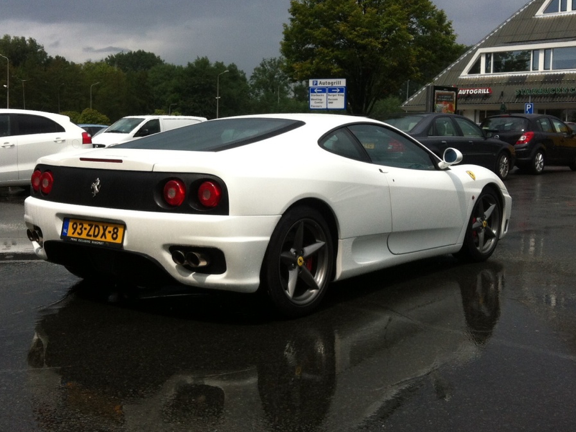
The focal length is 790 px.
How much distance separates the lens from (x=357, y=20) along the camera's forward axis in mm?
40471

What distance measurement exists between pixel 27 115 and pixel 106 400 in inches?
449

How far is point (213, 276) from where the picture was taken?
465 cm

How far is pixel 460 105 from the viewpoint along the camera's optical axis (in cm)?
5314

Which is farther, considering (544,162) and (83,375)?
(544,162)

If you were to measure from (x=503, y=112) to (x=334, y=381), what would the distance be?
43085mm

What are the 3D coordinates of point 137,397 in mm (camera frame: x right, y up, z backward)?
(-685, -826, -3586)

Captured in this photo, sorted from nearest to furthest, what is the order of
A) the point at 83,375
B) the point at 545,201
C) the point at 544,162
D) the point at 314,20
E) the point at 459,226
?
the point at 83,375 → the point at 459,226 → the point at 545,201 → the point at 544,162 → the point at 314,20

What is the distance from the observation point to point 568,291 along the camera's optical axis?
245 inches

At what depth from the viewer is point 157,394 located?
143 inches

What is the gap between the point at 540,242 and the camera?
29.0 ft

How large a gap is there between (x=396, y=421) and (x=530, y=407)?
0.66 meters

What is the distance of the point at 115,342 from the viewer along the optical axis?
174 inches

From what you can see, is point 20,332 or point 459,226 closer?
point 20,332

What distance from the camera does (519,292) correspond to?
6.15 metres

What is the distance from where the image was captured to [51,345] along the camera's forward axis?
4.34 metres

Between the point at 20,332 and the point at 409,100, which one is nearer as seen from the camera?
the point at 20,332

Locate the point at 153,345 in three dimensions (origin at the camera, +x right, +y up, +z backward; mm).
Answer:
(-752, -723, -4387)

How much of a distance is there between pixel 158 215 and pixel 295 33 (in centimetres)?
3897

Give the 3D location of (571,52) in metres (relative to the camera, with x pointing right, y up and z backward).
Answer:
(17.12, 9.86, -48.73)

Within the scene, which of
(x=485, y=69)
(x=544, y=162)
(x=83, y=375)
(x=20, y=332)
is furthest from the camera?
(x=485, y=69)

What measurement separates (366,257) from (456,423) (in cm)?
234

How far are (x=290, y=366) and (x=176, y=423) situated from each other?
968 millimetres
